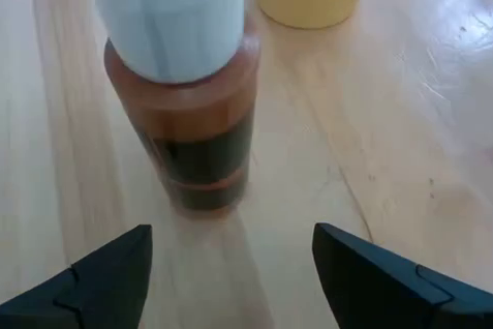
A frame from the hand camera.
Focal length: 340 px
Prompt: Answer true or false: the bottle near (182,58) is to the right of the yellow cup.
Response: false

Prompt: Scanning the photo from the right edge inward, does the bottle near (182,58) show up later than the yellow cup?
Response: yes

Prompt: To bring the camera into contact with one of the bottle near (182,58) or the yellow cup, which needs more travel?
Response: the yellow cup

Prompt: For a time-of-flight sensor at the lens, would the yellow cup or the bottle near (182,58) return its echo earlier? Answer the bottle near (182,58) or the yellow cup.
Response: the bottle

